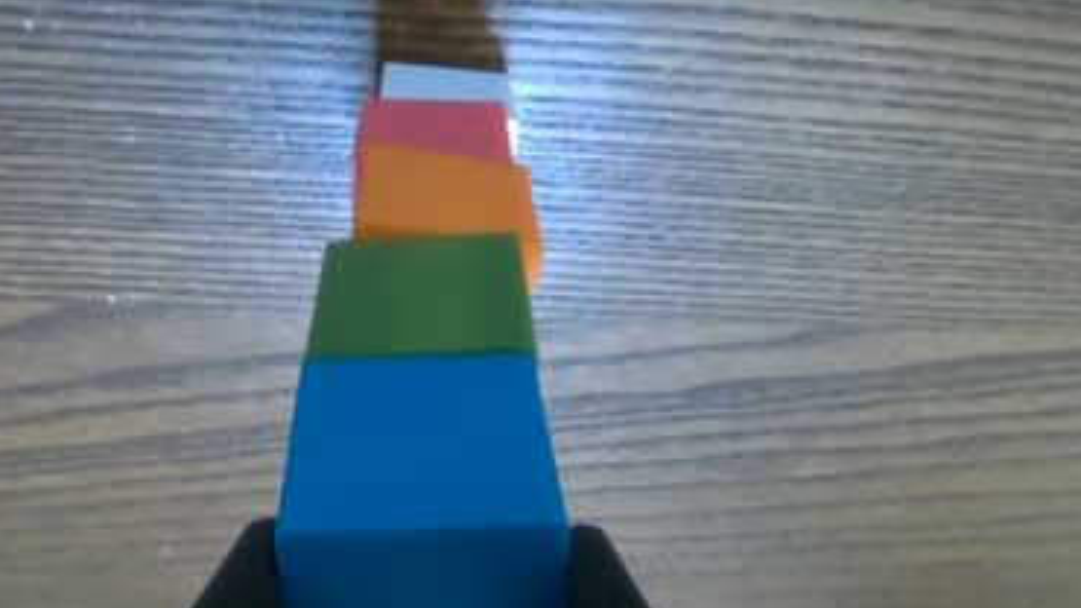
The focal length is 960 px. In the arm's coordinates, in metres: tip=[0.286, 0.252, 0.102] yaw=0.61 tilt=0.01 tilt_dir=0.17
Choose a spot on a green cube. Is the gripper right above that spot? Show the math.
Green cube: at (425, 296)
Spot straight below the gripper: (437, 563)
Gap right in the picture ≈ -0.002 m
Gap up in the picture ≈ 0.018 m
Picture right, in the arm's axes = (cos(yaw), sin(yaw)) = (cos(0.61), sin(0.61)) = (0.820, 0.573)
Picture up, in the arm's axes = (-sin(yaw), cos(yaw)) = (-0.573, 0.820)
Move = gap right * picture right + gap up * picture up = -0.002 * (0.820, 0.573) + 0.018 * (-0.573, 0.820) = (-0.012, 0.014) m
Target = tip + move = (0.286, 0.252) + (-0.012, 0.014) = (0.274, 0.266) m
Distance to move = sqrt((-0.012)^2 + 0.014^2) = 0.018 m
Lined up (within 0.02 m)? 0.018 < 0.02, so yes
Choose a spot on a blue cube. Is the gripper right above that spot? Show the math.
Blue cube: at (425, 498)
Spot straight below the gripper: (437, 563)
Gap right in the picture ≈ -0.001 m
Gap up in the picture ≈ 0.016 m
Picture right, in the arm's axes = (cos(yaw), sin(yaw)) = (cos(0.61), sin(0.61)) = (0.820, 0.573)
Picture up, in the arm's axes = (-sin(yaw), cos(yaw)) = (-0.573, 0.820)
Move = gap right * picture right + gap up * picture up = -0.001 * (0.820, 0.573) + 0.016 * (-0.573, 0.820) = (-0.010, 0.013) m
Target = tip + move = (0.286, 0.252) + (-0.010, 0.013) = (0.276, 0.265) m
Distance to move = sqrt((-0.010)^2 + 0.013^2) = 0.016 m
Lined up (within 0.02 m)? 0.016 < 0.02, so yes
